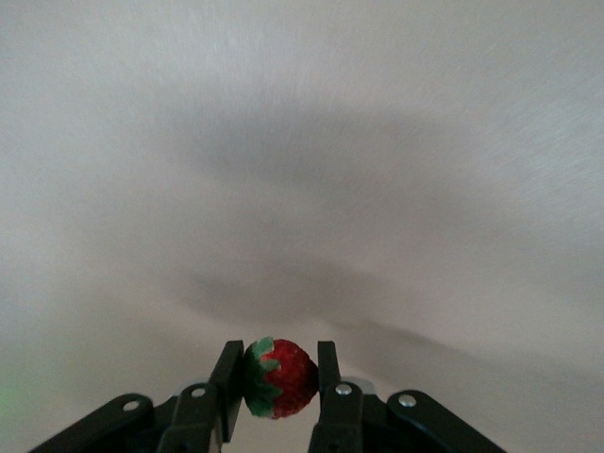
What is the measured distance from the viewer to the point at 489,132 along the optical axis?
159 mm

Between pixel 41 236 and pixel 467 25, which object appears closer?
pixel 467 25

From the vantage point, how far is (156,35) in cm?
20.5

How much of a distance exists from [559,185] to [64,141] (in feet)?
0.952

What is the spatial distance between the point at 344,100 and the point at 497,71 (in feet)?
0.219

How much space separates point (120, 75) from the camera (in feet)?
0.721

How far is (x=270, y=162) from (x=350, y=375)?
0.128m

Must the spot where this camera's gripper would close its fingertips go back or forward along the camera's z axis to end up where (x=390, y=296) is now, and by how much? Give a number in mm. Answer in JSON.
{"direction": "forward", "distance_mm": 26}

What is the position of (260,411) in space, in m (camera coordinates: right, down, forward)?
(-0.017, 0.070, 0.138)

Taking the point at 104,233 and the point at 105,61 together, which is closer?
the point at 105,61

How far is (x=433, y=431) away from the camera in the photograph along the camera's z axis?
3.72 inches

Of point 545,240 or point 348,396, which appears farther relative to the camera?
point 545,240

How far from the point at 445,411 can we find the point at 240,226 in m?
0.144

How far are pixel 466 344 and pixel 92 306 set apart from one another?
0.838 feet

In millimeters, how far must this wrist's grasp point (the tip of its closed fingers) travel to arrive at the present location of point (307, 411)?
79

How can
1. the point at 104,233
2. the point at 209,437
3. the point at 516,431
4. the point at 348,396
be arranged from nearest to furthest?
the point at 209,437
the point at 348,396
the point at 516,431
the point at 104,233

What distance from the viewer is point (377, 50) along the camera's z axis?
0.167 meters

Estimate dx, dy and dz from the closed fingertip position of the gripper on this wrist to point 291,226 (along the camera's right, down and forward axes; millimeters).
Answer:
(4, -60, 37)

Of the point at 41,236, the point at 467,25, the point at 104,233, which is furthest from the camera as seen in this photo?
the point at 41,236

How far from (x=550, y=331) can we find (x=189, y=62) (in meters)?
0.229

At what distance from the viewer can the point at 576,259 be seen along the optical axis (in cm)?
15.7

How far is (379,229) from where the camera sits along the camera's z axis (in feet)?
0.607

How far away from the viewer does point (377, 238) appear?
0.186m

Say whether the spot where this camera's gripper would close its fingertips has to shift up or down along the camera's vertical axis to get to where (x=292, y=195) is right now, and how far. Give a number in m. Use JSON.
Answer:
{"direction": "up", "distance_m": 0.077}

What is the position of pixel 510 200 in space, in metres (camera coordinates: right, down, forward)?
(0.092, -0.012, 0.162)

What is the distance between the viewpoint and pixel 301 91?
18.3 cm

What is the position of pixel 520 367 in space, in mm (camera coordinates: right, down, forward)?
(104, 67, 175)
